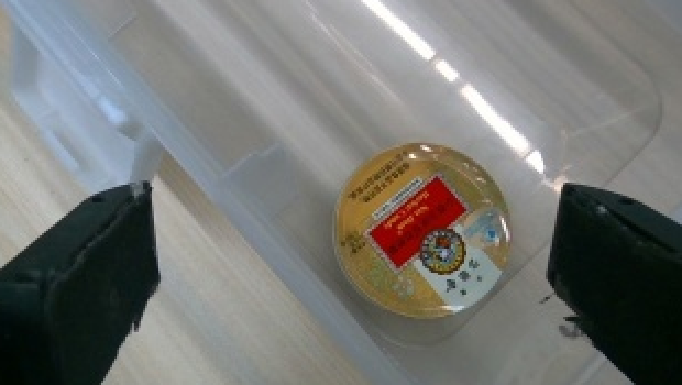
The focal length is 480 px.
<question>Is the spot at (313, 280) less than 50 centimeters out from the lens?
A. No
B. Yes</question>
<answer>B</answer>
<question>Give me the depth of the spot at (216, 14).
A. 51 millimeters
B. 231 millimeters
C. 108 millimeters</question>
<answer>B</answer>
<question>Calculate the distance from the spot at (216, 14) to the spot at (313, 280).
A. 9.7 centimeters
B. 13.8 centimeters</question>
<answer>B</answer>
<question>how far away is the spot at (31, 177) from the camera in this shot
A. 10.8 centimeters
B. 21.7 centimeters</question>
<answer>B</answer>
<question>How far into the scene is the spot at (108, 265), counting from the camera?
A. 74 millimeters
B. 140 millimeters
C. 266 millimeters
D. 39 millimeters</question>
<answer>A</answer>
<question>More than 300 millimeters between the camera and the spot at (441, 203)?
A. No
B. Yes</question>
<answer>A</answer>
